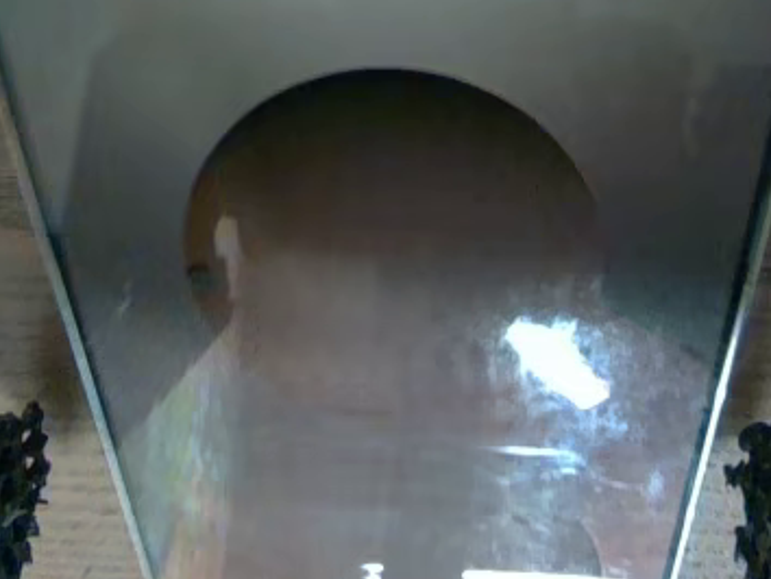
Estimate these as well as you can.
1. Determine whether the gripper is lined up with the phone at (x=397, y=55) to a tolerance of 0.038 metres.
No.
